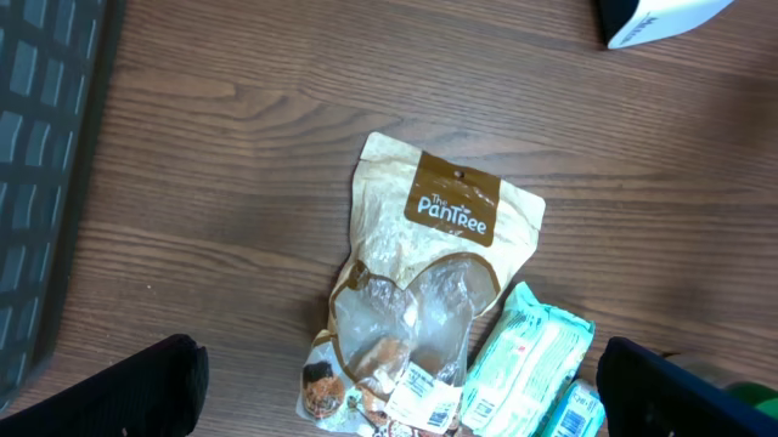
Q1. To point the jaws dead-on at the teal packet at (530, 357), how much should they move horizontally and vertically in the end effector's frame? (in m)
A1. 0.11m to the right / 0.16m down

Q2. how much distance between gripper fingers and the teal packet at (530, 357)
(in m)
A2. 0.24m

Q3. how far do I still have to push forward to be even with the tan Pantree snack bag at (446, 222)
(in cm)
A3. 18cm

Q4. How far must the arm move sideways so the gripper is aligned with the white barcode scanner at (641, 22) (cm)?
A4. 19cm to the right

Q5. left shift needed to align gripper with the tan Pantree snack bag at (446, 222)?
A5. no

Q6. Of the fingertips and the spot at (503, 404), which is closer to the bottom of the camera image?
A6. the spot at (503, 404)

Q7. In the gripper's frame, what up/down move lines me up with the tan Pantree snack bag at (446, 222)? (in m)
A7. 0.06m down

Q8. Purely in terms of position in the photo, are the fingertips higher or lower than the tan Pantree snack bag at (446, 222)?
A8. lower

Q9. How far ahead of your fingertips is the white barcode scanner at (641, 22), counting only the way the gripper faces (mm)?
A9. 256mm

